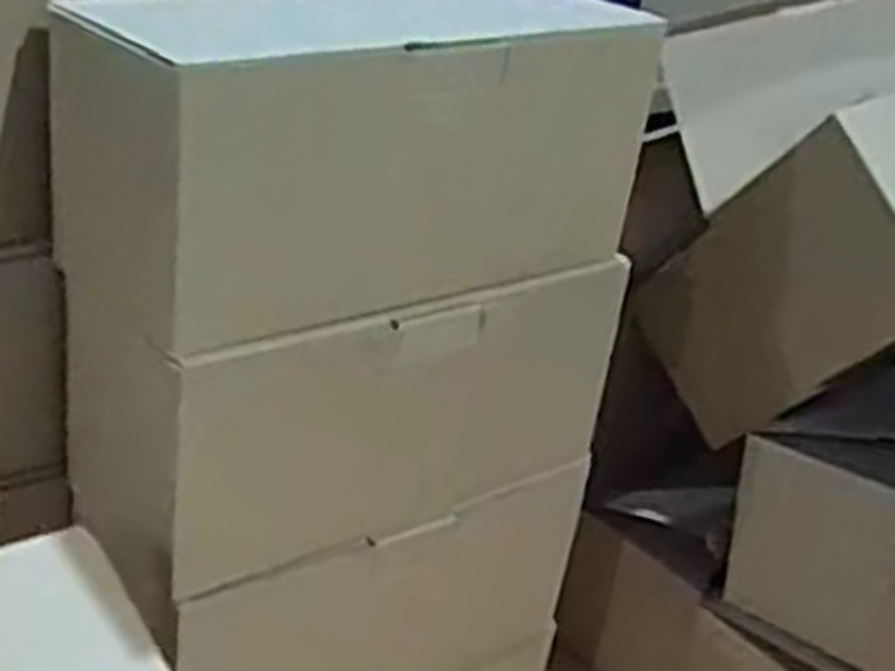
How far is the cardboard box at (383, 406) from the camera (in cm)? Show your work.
Endpoints: (69, 478), (603, 395)
Physical size ≈ 22.0 cm
Size in pixels = √((603 - 69)² + (478 - 395)²) = 540 px
Focal length ≈ 1210 px
Distance = focal length · physical size / size in pixels = 1210 · 22.0 / 540 = 49.3 cm
